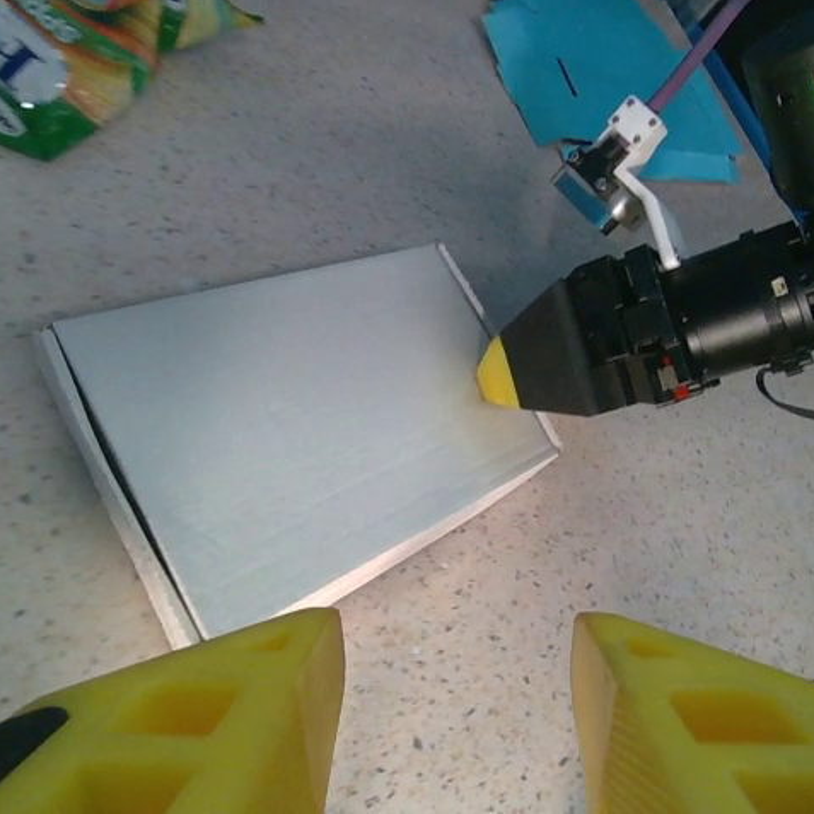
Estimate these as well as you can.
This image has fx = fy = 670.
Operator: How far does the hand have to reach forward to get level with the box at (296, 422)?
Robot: Approximately 0.168 m.
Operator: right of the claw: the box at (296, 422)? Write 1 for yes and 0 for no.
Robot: 0
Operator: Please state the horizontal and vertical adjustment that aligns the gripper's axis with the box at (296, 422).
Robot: Left: 0.066 m, down: 0.056 m.
